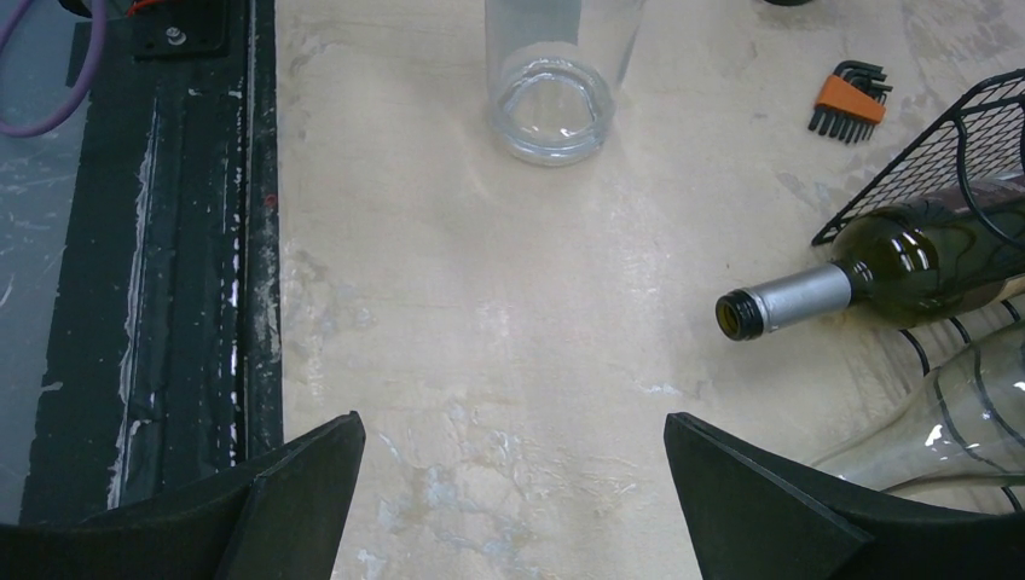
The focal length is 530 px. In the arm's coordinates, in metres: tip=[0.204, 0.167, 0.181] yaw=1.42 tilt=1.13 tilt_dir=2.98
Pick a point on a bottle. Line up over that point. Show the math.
Bottle: pixel (924, 266)
Going straight down, the gripper lands at: (506, 471)
Gap right in the picture ≈ 0.228 m
Gap up in the picture ≈ 0.099 m
Picture right, in the arm's axes = (cos(yaw), sin(yaw)) = (cos(1.42), sin(1.42)) = (0.150, 0.989)
Picture up, in the arm's axes = (-sin(yaw), cos(yaw)) = (-0.989, 0.150)
Move = gap right * picture right + gap up * picture up = 0.228 * (0.150, 0.989) + 0.099 * (-0.989, 0.150) = (-0.064, 0.240) m
Goal = tip + move = (0.204, 0.167) + (-0.064, 0.240) = (0.140, 0.407) m
Length of the move = sqrt((-0.064)^2 + 0.240^2) = 0.248 m
Lined up before moving (within 0.02 m)? 0.248 >= 0.02, so no
